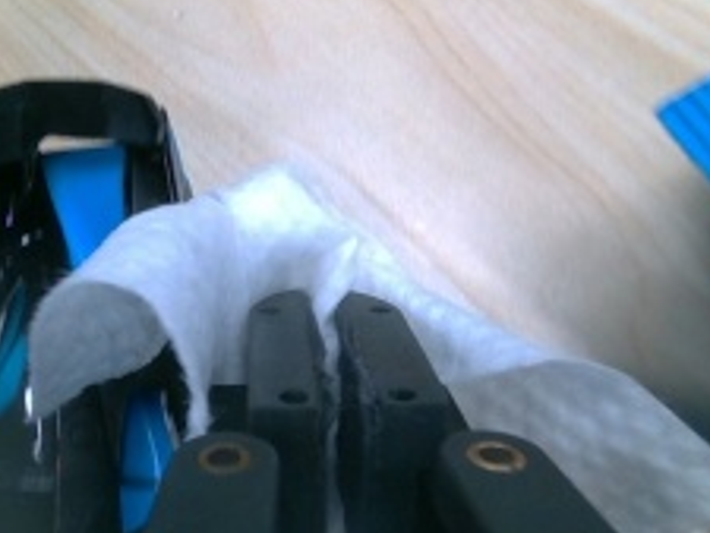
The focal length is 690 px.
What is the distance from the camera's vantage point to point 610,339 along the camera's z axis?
11.5 cm

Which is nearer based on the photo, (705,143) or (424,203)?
(705,143)

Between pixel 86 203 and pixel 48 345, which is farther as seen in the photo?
pixel 86 203

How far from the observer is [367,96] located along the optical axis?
140mm

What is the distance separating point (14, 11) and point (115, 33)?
0.030m

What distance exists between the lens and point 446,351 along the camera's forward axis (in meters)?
0.095

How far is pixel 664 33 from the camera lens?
0.458 feet

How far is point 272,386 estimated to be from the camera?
0.243 ft

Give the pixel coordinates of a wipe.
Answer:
[225, 269]

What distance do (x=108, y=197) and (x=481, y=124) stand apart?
0.073 meters

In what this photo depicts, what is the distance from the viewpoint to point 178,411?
79 millimetres

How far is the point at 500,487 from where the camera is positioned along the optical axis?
2.51 inches

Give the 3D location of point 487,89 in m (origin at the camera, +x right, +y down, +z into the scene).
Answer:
(0.025, -0.034, 0.138)

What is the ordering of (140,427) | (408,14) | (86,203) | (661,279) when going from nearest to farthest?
(140,427), (86,203), (661,279), (408,14)

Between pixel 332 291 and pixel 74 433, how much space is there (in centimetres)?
4.0

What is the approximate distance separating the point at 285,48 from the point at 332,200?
0.128 feet

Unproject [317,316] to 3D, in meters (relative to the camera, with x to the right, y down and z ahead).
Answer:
(-0.005, 0.007, 0.095)

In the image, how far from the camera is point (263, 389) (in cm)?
7.4
